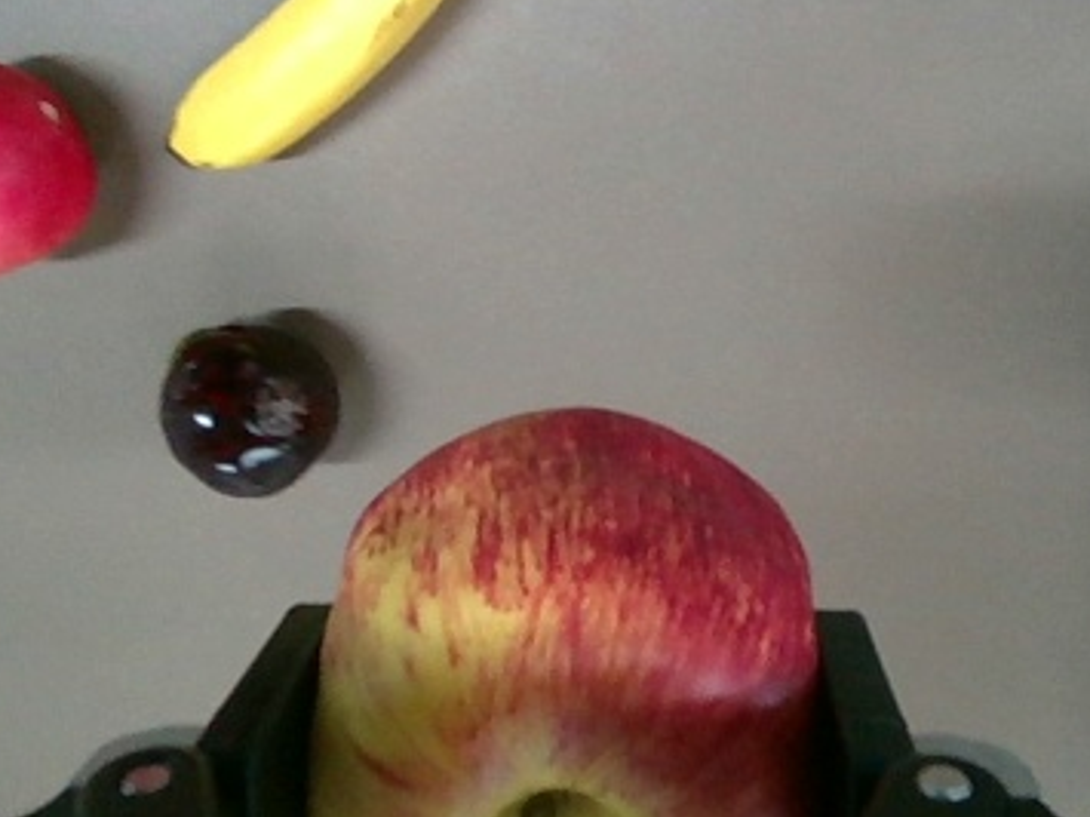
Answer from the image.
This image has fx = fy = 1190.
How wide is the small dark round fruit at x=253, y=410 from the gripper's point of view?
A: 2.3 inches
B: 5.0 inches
A

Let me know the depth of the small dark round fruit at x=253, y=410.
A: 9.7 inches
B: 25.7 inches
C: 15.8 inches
C

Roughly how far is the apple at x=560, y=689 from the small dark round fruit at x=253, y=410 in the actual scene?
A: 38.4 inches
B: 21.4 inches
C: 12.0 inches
C

